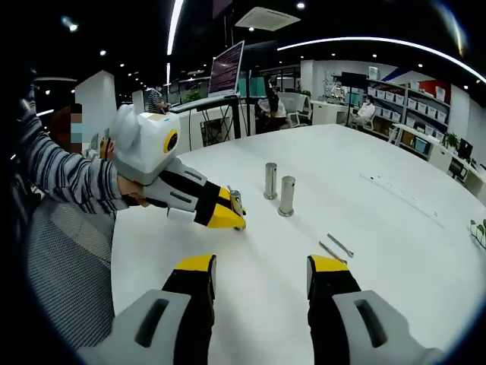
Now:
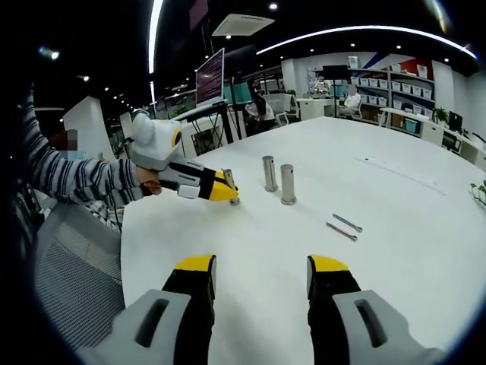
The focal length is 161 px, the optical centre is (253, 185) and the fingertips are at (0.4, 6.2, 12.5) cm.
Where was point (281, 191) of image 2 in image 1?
[279, 201]
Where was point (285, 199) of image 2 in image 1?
[283, 210]
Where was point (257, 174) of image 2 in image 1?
[258, 178]
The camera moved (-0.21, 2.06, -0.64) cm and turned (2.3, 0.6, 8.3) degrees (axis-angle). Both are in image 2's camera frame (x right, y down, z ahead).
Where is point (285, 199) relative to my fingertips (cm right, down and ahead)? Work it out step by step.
Same point in image 1: (283, 210)
Lens distortion: small
With the camera's turn undone = (283, 210) rotated by (-2.3, -0.6, -8.3) degrees = (285, 212)
Parallax in y = 212 - 199 = 13 px
Pixels from centre = 212 - 185 = 27 px
Depth = (focal length * move down - pixels from centre * move ahead) / parallax = (161 * 2.06 - 27 * (-0.64)) / 13 = (331.66 - (-17.28)) / 13 = 348.94 / 13 = 26.8 cm
Right of the camera ~ 5.6 cm
Down from the camera ~ 2.3 cm
From the fingertips = (right, down, depth) - fingertips = (5.6, 2.3, 26.8) - (0.4, 6.2, 12.5) = (5.2, -3.9, 14.3) cm
Between the fingers? no
